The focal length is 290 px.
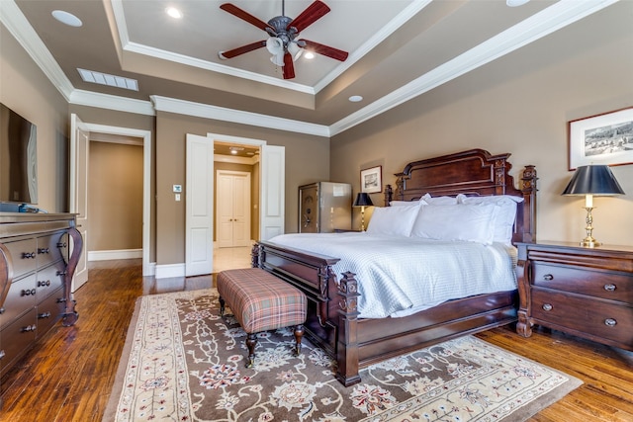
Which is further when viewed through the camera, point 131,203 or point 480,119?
point 131,203

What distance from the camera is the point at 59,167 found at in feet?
13.2

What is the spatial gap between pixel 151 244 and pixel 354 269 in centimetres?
425

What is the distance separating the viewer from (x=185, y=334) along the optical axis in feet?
8.07

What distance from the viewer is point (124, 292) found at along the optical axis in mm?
3814

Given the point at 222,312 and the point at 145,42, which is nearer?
the point at 222,312

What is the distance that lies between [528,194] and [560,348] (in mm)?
1358

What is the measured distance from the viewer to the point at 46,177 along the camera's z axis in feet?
11.7

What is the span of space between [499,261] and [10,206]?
4.23 meters

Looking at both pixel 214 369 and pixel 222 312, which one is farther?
pixel 222 312

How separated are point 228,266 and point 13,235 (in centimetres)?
402

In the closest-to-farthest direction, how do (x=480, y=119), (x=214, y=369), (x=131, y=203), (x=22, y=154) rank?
(x=214, y=369) < (x=22, y=154) < (x=480, y=119) < (x=131, y=203)

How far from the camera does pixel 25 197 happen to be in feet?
9.00

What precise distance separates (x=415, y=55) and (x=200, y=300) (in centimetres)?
376

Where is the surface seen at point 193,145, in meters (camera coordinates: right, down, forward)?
(-2.04, -1.08, 4.83)

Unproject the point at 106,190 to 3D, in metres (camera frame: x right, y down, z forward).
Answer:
(-4.80, -0.47, 6.64)

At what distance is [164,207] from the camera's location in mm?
4734

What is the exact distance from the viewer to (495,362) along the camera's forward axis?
200 centimetres

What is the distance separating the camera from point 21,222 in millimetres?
1784

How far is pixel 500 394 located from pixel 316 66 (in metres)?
4.10

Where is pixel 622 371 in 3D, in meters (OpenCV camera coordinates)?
(1.99, 1.04, 1.89)

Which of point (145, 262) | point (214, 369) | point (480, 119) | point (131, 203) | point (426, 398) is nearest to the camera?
point (426, 398)

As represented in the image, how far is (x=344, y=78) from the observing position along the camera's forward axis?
13.5 feet
